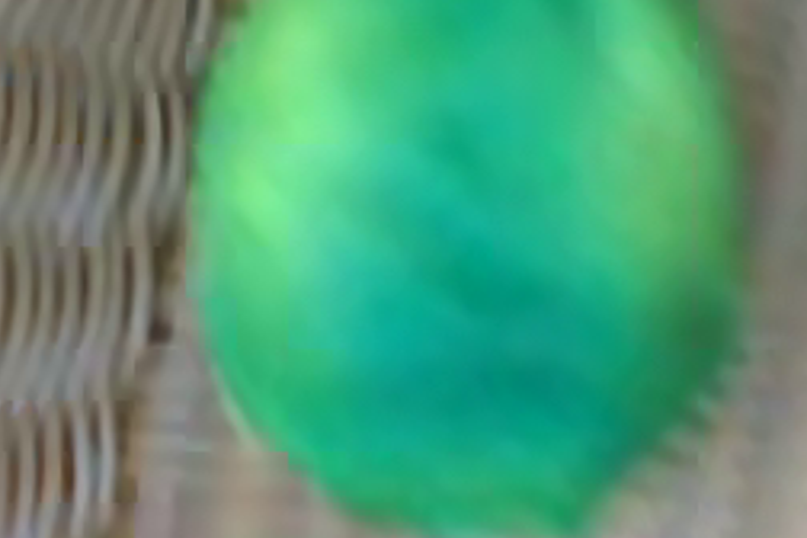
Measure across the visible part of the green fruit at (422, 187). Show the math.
Real span ≈ 6.0 cm
Edge pixels: (196, 187), (741, 187)
Span in the image = 741 - 196 = 545 px
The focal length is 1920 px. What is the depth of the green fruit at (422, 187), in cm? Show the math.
Distance = focal length × real span / span in the image = 1920 × 6.0 / 545 = 21.1 cm
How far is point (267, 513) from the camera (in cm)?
25.7
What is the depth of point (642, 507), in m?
0.253
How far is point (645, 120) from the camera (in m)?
0.200
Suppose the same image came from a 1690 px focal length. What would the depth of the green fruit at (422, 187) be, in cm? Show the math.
Distance = focal length × real span / span in the image = 1690 × 6.0 / 545 = 18.6 cm
